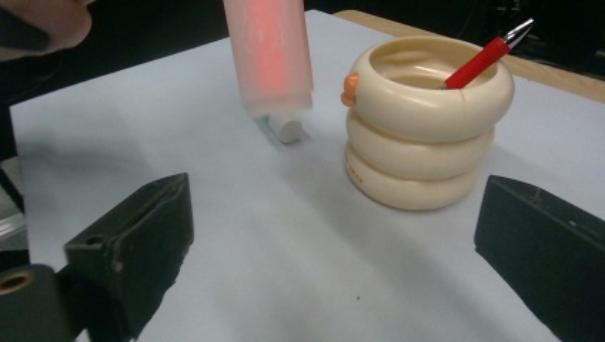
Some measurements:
> How broad is the cream ringed pen holder? Report lengths in cm. A rough figure will do. Don't use digits.
Ten centimetres.
> What's the spatial distance between the cream ringed pen holder seen at x=418, y=126 and the red pen seen at x=497, y=49? Report lengths in cm. A rough figure will do. Don't use digits.
Seven centimetres.
